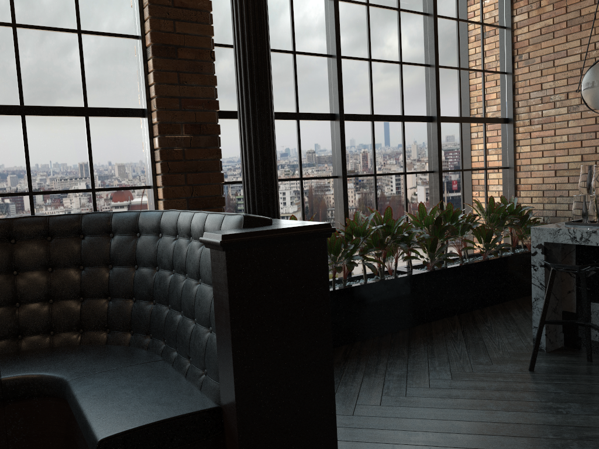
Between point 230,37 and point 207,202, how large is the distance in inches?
53.1

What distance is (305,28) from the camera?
447cm

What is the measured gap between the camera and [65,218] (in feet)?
9.55

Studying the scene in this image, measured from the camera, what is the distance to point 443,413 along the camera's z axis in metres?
2.86

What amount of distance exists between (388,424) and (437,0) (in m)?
4.30

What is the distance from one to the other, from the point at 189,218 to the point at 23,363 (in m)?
1.09

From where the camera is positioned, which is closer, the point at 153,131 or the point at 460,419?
the point at 460,419

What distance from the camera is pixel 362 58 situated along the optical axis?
4.80 metres

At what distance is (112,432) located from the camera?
1.75m

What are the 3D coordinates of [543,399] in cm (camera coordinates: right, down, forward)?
(139, 100, 297)

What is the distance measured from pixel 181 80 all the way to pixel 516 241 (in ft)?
12.6

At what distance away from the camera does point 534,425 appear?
2665 mm

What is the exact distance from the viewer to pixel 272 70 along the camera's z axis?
432cm

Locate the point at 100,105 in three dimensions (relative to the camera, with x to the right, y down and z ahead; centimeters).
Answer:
(-138, -83, 361)

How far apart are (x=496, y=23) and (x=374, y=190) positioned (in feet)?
8.41

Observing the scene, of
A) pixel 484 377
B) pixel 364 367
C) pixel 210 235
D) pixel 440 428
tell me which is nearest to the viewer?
pixel 210 235

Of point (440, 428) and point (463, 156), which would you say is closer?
point (440, 428)

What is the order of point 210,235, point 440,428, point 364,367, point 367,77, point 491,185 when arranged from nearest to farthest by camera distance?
point 210,235, point 440,428, point 364,367, point 367,77, point 491,185

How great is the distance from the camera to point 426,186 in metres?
5.32

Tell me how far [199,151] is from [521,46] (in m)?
4.02

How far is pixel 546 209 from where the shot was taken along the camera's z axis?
5.69 m

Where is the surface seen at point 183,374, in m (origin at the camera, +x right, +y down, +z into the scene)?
(-0.51, 0.66, 2.28)

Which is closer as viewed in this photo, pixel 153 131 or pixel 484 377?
pixel 484 377
